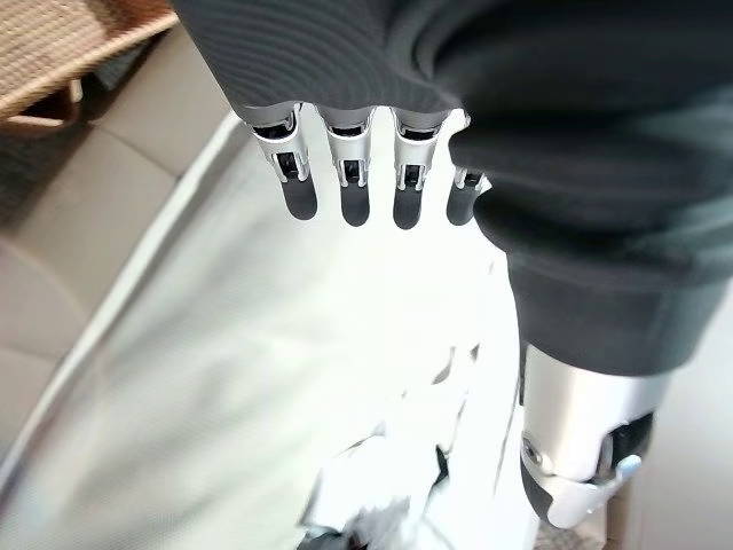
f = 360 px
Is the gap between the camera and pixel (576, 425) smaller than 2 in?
nope
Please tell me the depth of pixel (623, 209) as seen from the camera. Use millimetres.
approximately 52 mm
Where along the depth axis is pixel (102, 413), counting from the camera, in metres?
approximately 0.328 m
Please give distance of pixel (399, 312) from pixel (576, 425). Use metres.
approximately 0.374 m
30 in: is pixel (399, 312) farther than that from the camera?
nope
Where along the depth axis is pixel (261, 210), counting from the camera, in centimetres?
approximately 39.3 cm
